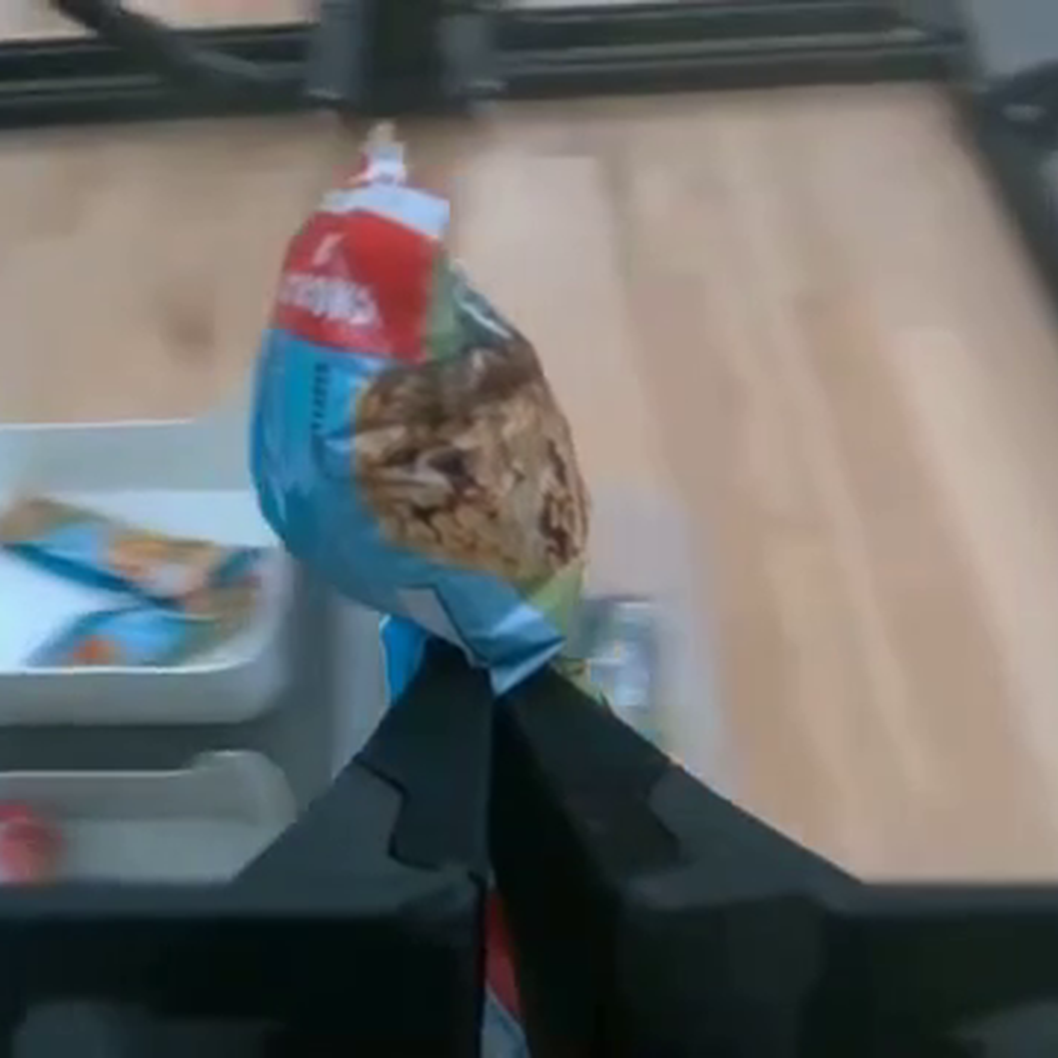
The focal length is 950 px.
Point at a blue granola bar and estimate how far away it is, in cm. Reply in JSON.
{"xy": [418, 442], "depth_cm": 8.9}
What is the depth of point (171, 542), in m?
0.440
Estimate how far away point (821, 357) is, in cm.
52.6
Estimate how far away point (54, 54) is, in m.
0.673
